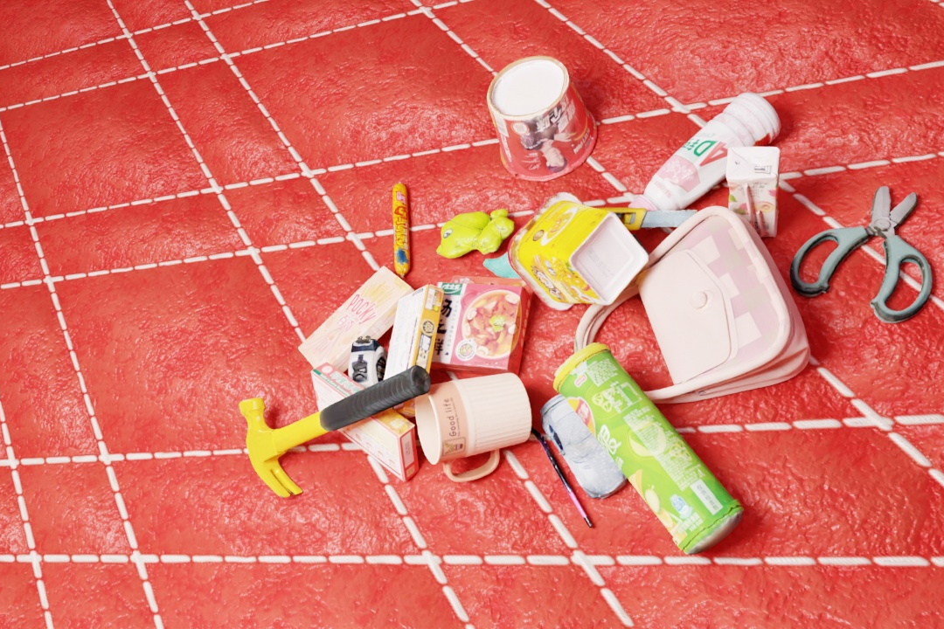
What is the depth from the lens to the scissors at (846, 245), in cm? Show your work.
Opposite edges: (789, 268), (931, 269)
Physical size across the view ≈ 15.3 cm
Size in the image = √((931 - 789)² + (269 - 268)²) = 142 px
Focal length ≈ 800 px
Depth = focal length · physical size / size in the image = 800 · 15.3 / 142 = 86.2 cm
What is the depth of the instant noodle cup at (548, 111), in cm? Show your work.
Opposite edges: (525, 58), (558, 177)
Physical size across the view ≈ 16.3 cm
Size in the image = √((558 - 525)² + (177 - 58)²) = 123 px
Depth = focal length · physical size / size in the image = 800 · 16.3 / 123 = 106.0 cm
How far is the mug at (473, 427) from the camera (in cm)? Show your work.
Opposite edges: (416, 424), (532, 424)
Physical size across the view ≈ 12.6 cm
Size in the image = 532 - 416 = 116 px
Depth = focal length · physical size / size in the image = 800 · 12.6 / 116 = 86.9 cm
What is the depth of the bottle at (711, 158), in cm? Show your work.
Opposite edges: (648, 210), (769, 103)
Physical size across the view ≈ 19.4 cm
Size in the image = √((769 - 648)² + (210 - 103)²) = 162 px
Depth = focal length · physical size / size in the image = 800 · 19.4 / 162 = 95.8 cm
